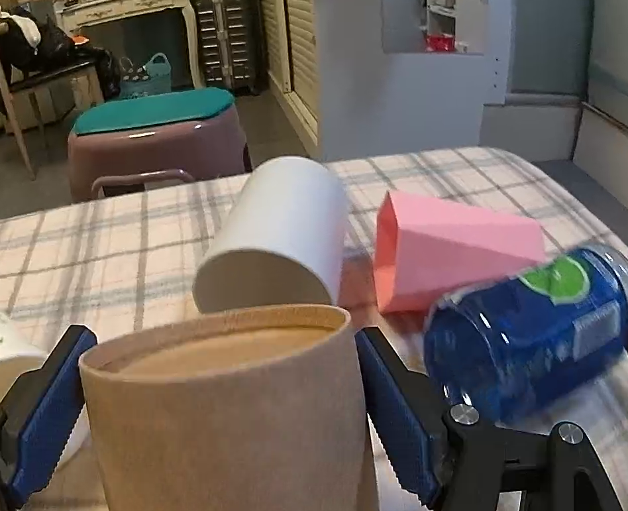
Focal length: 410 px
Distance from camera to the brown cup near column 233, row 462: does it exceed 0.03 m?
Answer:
Yes
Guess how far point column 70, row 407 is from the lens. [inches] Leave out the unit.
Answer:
3.2
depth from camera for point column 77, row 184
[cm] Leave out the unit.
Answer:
63.8
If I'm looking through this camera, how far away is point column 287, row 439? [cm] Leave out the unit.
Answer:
7.8
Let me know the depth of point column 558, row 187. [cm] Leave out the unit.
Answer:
34.5
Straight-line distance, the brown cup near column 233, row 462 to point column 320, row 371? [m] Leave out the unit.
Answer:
0.027
